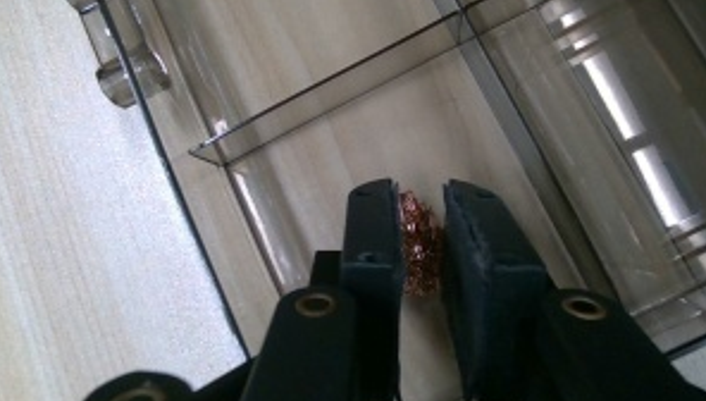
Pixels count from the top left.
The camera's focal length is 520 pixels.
Input: Camera-to-spot at (x=406, y=196) range (centimeters)? Number only.
Output: 9.8
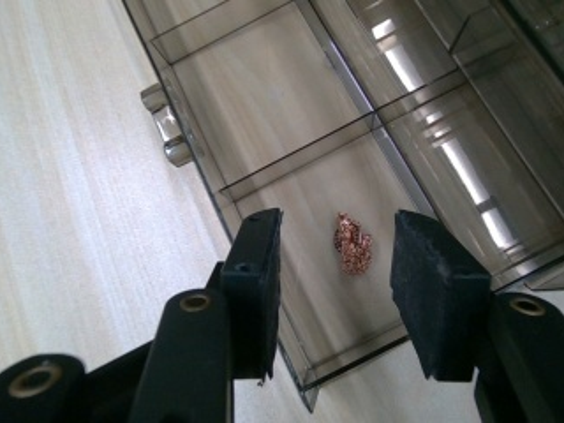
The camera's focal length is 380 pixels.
Input: Camera-to-spot at (x=80, y=194) range (centimeters)? Number only.
Output: 16.9
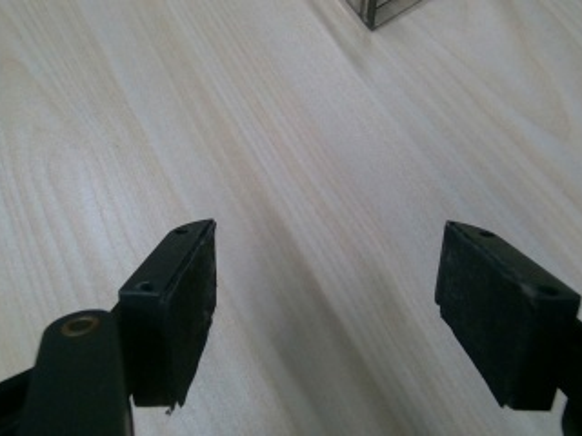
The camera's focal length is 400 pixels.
Input: Camera-to-spot at (x=140, y=258) range (centimeters)? Number only.
Output: 13.9
